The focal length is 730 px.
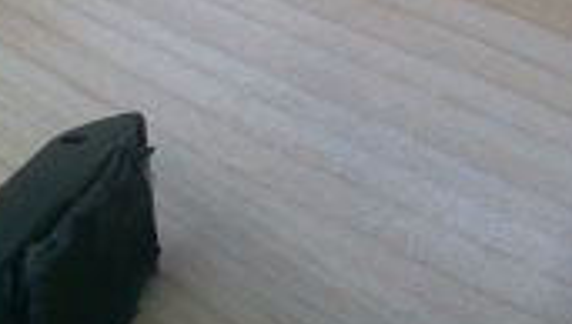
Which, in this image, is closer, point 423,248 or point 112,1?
point 423,248

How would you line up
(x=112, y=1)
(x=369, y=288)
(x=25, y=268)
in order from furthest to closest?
1. (x=112, y=1)
2. (x=369, y=288)
3. (x=25, y=268)

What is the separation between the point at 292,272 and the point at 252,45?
4.1 cm

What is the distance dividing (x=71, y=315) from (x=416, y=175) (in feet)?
0.204

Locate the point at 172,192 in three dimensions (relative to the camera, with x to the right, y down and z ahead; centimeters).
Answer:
(-1.8, 0.5, 11.9)

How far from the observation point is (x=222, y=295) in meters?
0.112

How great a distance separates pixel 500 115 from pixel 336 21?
0.110 feet

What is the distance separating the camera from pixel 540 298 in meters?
0.109

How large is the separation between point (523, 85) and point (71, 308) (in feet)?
0.274

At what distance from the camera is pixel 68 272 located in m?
0.071

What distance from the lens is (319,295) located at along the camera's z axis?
111 mm

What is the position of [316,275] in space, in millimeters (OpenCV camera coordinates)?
(5, 17, 112)

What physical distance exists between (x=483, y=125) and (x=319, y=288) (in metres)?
0.039

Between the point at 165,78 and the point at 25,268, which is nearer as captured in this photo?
the point at 25,268

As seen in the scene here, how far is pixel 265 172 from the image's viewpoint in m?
0.119

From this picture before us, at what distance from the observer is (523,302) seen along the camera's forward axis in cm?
10.9

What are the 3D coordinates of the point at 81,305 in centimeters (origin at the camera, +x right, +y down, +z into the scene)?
(-1.9, 1.4, 7.4)

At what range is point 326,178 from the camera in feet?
0.387

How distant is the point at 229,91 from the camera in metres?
0.125

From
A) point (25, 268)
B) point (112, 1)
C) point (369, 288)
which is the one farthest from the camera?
point (112, 1)

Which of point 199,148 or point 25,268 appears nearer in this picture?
point 25,268

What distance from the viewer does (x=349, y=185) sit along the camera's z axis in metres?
0.117

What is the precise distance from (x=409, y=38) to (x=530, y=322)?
0.170 feet
